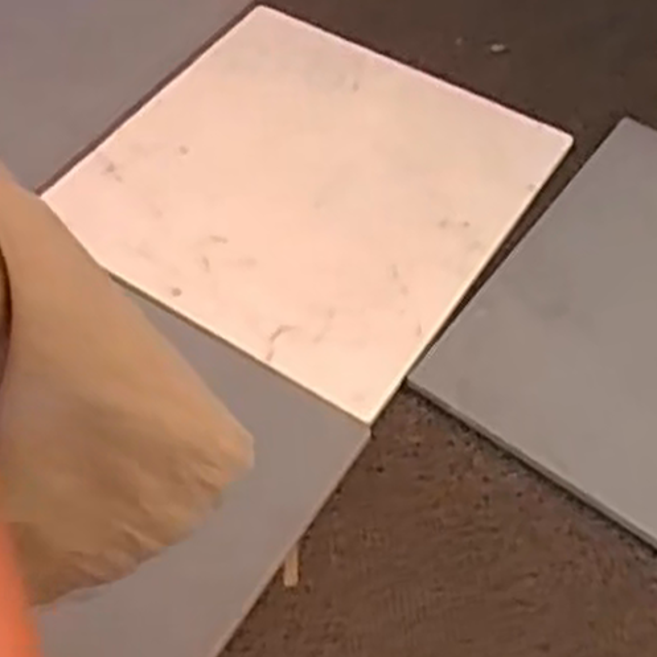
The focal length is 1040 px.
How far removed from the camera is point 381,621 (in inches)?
23.67

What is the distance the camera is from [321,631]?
1.961ft

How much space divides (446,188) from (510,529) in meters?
0.268

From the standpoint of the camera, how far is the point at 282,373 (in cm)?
68.8

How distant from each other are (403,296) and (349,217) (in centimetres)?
8.2

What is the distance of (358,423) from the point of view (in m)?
0.669

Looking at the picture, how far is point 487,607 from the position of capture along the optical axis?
1.991 ft

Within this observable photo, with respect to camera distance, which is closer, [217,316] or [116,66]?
[217,316]

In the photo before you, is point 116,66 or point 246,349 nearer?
point 246,349

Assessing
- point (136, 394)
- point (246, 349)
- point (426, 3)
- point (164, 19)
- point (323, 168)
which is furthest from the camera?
point (426, 3)

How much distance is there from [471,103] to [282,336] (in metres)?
0.283

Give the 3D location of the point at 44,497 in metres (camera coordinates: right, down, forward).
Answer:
(-0.100, 0.059, 0.374)

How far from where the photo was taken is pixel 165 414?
0.374 m

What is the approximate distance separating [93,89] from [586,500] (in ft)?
1.688

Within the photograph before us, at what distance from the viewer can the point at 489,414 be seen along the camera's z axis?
676 mm

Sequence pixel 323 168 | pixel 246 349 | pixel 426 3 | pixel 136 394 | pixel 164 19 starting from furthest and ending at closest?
1. pixel 426 3
2. pixel 164 19
3. pixel 323 168
4. pixel 246 349
5. pixel 136 394

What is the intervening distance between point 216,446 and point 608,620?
31.0 cm

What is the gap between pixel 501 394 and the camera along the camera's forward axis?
680mm

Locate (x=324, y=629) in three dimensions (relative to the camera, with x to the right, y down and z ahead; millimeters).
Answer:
(-3, 163, 598)

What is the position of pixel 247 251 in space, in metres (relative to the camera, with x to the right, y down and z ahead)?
(-0.058, -0.055, 0.740)

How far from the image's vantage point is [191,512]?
0.407 metres

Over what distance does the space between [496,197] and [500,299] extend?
10.2cm

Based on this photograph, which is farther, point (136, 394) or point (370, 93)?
point (370, 93)
